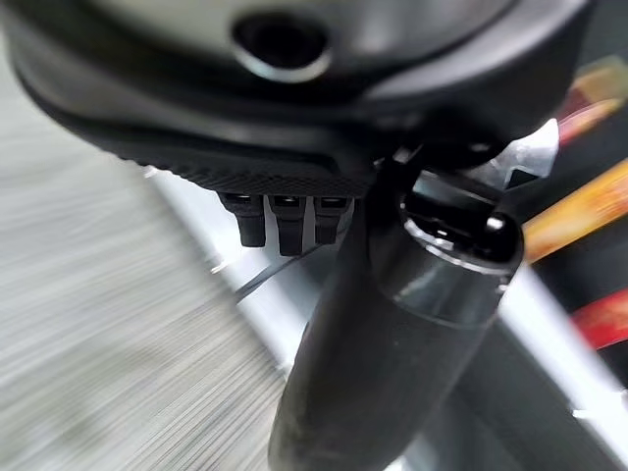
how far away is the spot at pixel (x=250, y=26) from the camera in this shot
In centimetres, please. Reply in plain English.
That's 4.5 cm.
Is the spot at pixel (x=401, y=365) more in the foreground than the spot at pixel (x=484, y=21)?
no
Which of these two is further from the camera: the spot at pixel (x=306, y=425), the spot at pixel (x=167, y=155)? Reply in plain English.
The spot at pixel (x=306, y=425), it's more distant.
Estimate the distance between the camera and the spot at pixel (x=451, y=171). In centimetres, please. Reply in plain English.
6.9 cm from the camera.
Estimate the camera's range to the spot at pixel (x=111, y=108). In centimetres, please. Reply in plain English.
Estimated at 5.5 cm.
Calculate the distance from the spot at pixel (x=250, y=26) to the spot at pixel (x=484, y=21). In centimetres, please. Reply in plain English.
About 3.5 cm apart.
